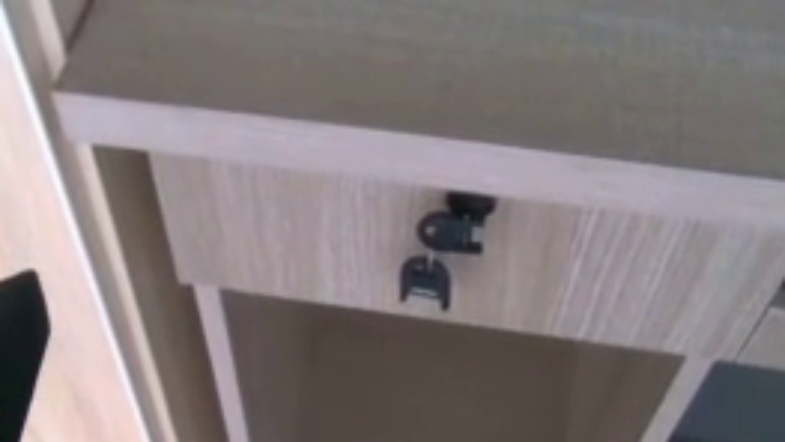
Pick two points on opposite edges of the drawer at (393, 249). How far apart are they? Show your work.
True size ≈ 26.5 cm
Opposite edges: (169, 221), (767, 298)
Apparent size = √((767 - 169)² + (298 - 221)²) = 603 px
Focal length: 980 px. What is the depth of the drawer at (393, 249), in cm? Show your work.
Distance from the camera = focal length · true size / apparent size = 980 · 26.5 / 603 = 43.1 cm
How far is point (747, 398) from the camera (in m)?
1.036
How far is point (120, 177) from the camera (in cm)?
44.6
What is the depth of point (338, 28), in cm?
38.9
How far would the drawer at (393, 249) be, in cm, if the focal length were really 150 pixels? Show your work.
Distance from the camera = focal length · true size / apparent size = 150 · 26.5 / 603 = 6.6 cm
